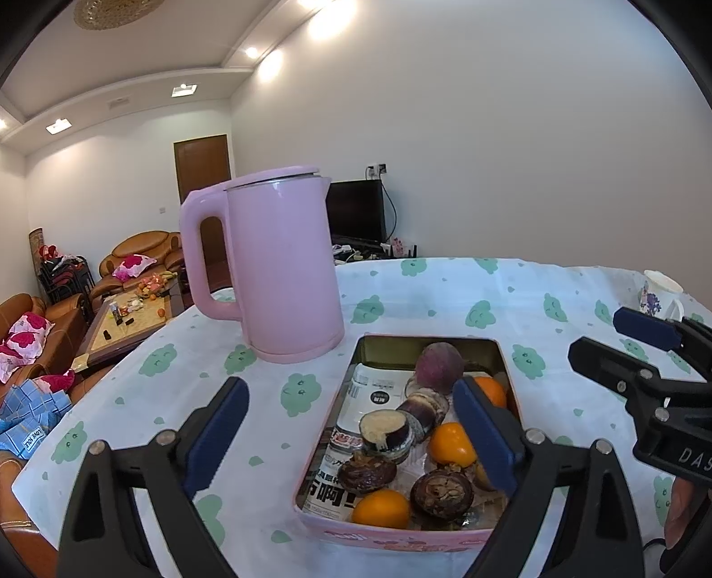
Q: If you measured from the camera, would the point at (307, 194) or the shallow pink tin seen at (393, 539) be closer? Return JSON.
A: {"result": "shallow pink tin seen at (393, 539)"}
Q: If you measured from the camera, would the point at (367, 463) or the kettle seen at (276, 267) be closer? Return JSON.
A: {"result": "point at (367, 463)"}
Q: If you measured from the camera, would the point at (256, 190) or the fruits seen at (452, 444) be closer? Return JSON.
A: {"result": "fruits seen at (452, 444)"}
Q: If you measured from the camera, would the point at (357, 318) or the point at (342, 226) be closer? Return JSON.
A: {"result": "point at (357, 318)"}
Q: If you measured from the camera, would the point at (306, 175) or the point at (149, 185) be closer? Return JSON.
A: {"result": "point at (306, 175)"}
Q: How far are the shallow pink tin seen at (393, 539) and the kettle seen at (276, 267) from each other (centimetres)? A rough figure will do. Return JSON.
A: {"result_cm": 27}
